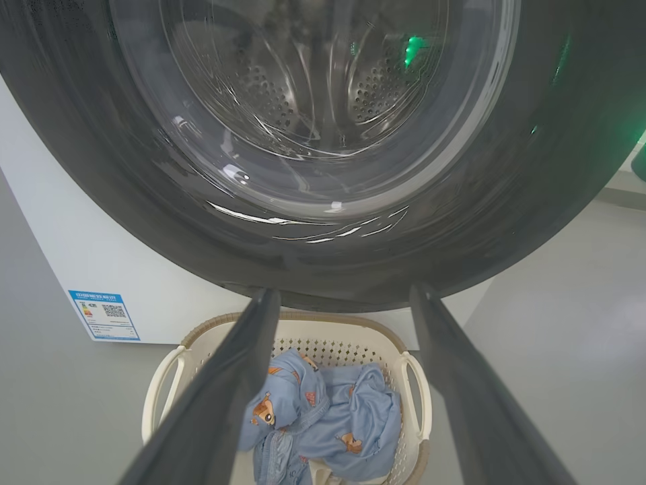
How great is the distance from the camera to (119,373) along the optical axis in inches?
19.46

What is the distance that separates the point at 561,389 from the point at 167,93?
0.72 metres

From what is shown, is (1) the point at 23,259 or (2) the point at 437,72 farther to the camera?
(1) the point at 23,259

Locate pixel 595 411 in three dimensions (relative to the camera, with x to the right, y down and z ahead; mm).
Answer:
(462, 289, 517)

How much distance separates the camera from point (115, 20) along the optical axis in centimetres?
25.3

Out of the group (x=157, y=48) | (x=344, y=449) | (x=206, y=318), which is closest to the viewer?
(x=157, y=48)

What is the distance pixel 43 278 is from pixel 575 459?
0.91 m

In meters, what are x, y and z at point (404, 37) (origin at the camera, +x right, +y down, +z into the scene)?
(0.074, -0.188, 0.291)

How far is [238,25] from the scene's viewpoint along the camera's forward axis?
0.29 meters

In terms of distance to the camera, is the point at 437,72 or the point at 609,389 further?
the point at 609,389

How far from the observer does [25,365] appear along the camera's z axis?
1.600 feet

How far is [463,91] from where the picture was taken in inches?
11.61

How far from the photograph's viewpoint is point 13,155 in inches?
12.67

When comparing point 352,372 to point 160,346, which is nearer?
point 352,372

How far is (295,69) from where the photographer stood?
32.0 cm

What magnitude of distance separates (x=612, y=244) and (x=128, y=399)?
4.179ft

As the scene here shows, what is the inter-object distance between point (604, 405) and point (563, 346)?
0.12m

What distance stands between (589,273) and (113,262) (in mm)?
1042

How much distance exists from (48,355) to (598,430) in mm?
851

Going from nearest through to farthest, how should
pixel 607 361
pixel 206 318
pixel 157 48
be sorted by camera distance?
pixel 157 48, pixel 206 318, pixel 607 361

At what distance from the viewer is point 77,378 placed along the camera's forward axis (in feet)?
1.58

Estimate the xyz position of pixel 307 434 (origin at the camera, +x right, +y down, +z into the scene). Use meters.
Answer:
(-0.017, 0.232, 0.406)

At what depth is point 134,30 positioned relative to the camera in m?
0.27
